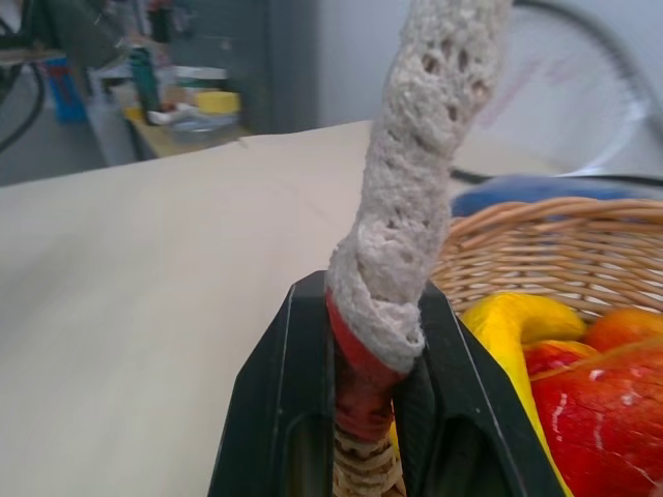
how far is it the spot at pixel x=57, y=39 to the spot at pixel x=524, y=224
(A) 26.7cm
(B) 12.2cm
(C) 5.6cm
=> A
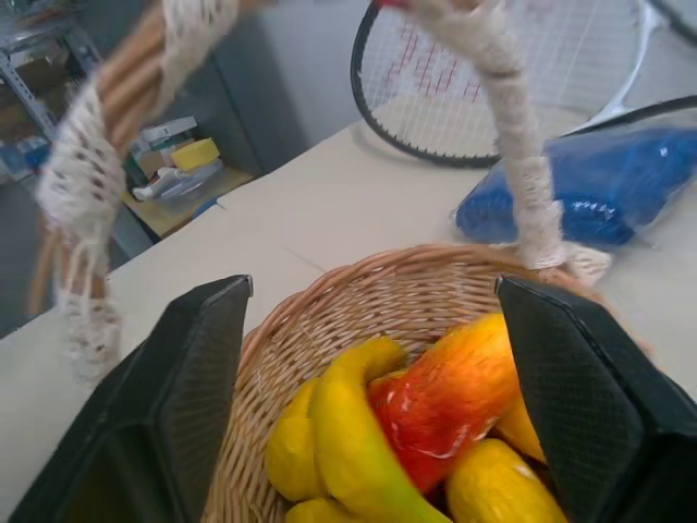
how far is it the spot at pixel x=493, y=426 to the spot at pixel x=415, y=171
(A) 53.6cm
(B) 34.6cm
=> B
